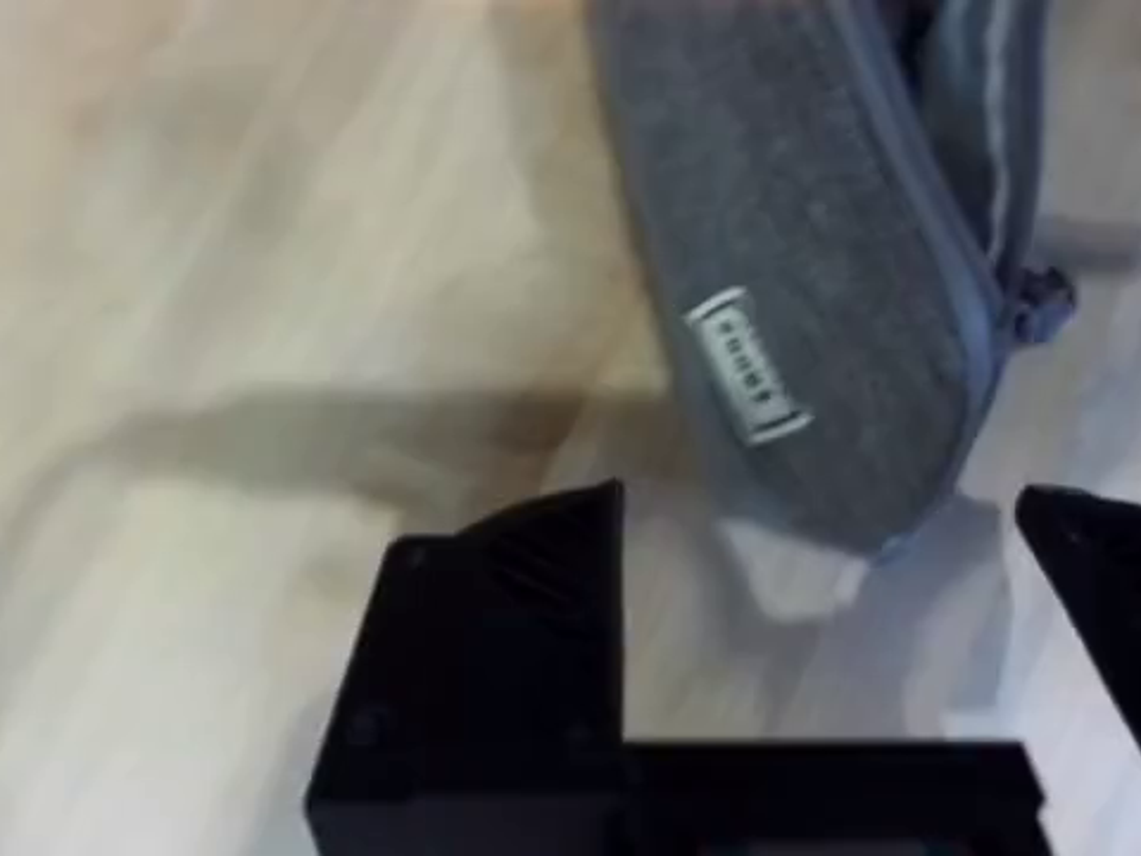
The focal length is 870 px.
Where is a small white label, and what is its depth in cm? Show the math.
Position in the image: (768, 417)
Opposite edges: (710, 300), (780, 435)
Size in pixels = √((780 − 710)² + (435 − 300)²) = 152 px
Actual size ≈ 3.7 cm
Distance from the camera = focal length × actual size ÷ size in pixels = 870 × 3.7 ÷ 152 = 21.2 cm
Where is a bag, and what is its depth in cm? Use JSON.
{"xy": [828, 120], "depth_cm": 17.1}
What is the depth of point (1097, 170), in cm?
28.1
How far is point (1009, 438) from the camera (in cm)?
26.8
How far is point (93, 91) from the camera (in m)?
0.223
